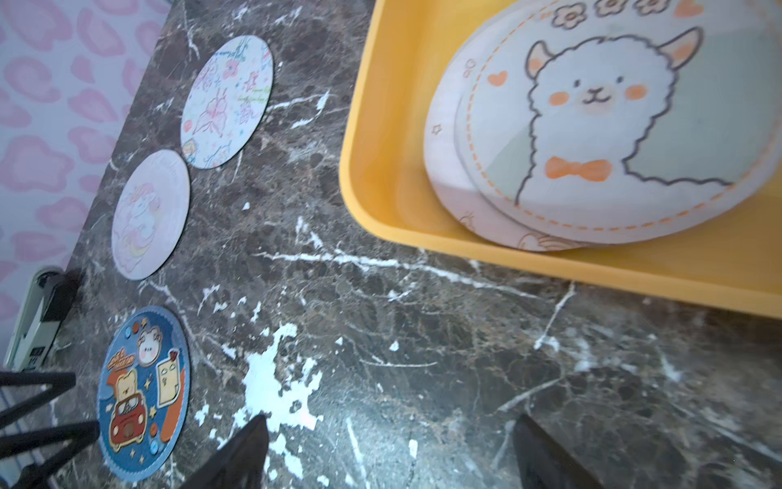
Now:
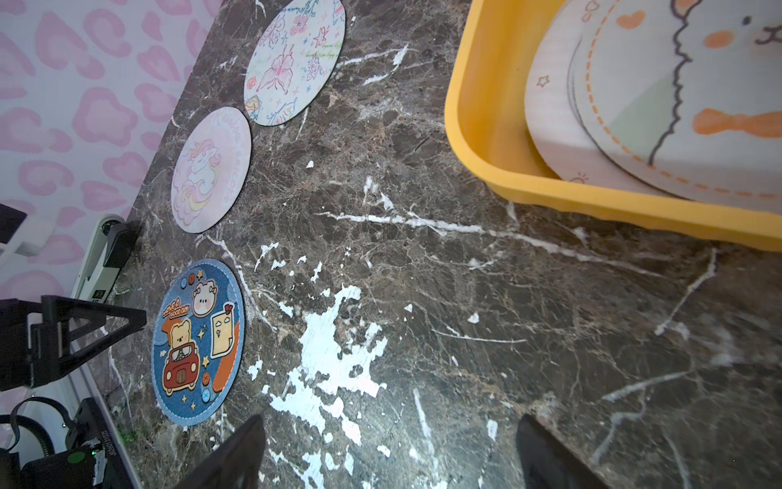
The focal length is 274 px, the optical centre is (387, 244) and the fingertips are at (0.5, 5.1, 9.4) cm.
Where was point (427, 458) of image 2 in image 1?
[360, 483]
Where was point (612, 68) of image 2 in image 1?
[486, 120]
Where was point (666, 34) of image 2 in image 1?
[523, 91]
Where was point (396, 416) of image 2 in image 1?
[332, 446]
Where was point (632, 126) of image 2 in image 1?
[502, 170]
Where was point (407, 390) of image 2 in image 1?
[341, 420]
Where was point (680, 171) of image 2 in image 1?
[538, 210]
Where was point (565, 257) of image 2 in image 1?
[464, 285]
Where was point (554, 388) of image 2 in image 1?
[461, 404]
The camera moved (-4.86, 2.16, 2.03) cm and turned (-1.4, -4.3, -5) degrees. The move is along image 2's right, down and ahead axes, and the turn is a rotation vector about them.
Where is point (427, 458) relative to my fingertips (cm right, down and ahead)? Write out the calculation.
In image 1: (360, 483)
Lens distortion: small
With the camera's turn undone = (360, 483) rotated by (1.4, 4.3, 5) degrees = (361, 468)
Disparity in x = 361 - 427 = -66 px
Pixels from centre = 361 - 387 = -26 px
Depth = (focal length * move right - pixels from centre * move ahead) / disparity = (274 * (-4.86) - (-26) * 2.03) / (-66) = (-1331.64 - (-52.78)) / (-66) = -1278.86 / (-66) = 19.4 cm
Right of the camera ≈ 2.9 cm
Down from the camera ≈ 14.1 cm
Offset = (right, down, depth) - fingertips = (2.9, 14.1, 19.4) - (0.5, 5.1, 9.4) = (2.4, 9.0, 10.0) cm
Between the fingers? no
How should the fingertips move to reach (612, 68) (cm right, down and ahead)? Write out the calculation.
In image 1: (486, 120)
Lens distortion: small
With the camera's turn undone = (486, 120) rotated by (1.4, 4.3, 5) degrees = (523, 118)
Disparity in x = 523 - 612 = -89 px
Pixels from centre = 523 - 387 = 136 px
Depth = (focal length * move right - pixels from centre * move ahead) / disparity = (274 * (-4.86) - 136 * 2.03) / (-89) = (-1331.64 - 276.08) / (-89) = -1607.72 / (-89) = 18.1 cm
Right of the camera ≈ 14.9 cm
Down from the camera ≈ -10.9 cm
Offset = (right, down, depth) - fingertips = (14.9, -10.9, 18.1) - (0.5, 5.1, 9.4) = (14.4, -16.0, 8.7) cm
Between the fingers? no
